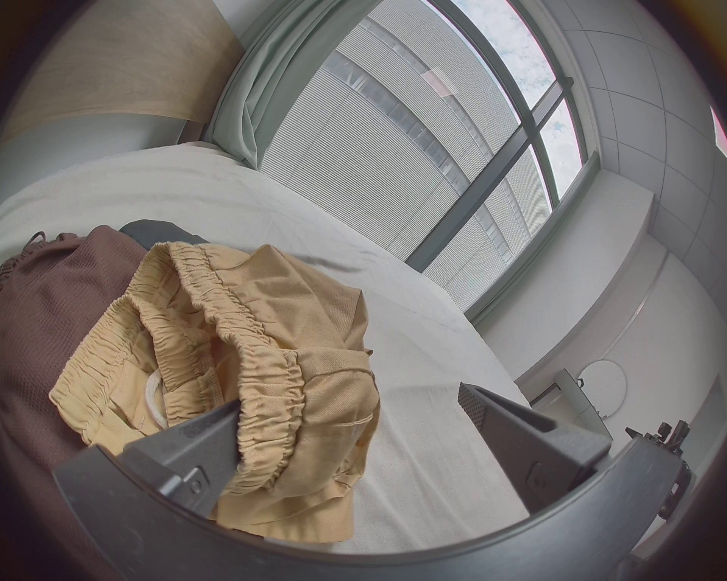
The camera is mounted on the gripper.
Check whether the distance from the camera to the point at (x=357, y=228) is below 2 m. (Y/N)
Y
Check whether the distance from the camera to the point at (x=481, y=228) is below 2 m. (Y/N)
Y
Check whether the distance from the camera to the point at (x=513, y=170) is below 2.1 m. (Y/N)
Y
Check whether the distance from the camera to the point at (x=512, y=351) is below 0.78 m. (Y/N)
N
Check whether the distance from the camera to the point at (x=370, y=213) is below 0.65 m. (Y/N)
N
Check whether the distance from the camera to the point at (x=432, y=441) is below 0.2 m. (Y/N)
N
